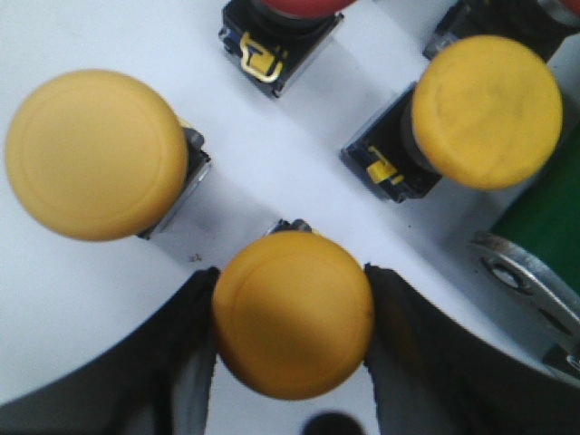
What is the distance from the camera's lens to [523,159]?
0.11 metres

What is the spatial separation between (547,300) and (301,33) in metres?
0.10

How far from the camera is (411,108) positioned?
11.3 cm

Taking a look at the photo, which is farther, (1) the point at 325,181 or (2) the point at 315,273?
(1) the point at 325,181

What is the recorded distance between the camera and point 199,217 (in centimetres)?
17.3

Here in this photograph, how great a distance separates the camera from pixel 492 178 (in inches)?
4.29

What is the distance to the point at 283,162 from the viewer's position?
0.18m

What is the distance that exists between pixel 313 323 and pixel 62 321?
11.2 cm

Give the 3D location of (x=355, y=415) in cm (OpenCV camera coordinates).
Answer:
(2.6, 8.7, 17.8)

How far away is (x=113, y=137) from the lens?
3.83 inches

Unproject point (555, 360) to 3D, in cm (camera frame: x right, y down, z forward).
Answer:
(10.7, 6.6, 18.1)

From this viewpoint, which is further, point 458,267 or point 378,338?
point 458,267

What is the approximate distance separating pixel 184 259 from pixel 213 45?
3.33 inches

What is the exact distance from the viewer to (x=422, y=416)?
0.08 meters

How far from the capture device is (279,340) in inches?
3.94

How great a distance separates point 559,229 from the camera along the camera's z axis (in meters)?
0.12

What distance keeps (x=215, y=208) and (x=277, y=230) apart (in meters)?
0.03

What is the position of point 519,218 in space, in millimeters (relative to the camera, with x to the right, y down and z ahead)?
(62, 6, 120)

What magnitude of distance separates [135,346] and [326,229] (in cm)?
10.8

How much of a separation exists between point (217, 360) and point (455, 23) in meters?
0.15

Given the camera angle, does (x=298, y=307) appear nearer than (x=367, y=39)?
Yes
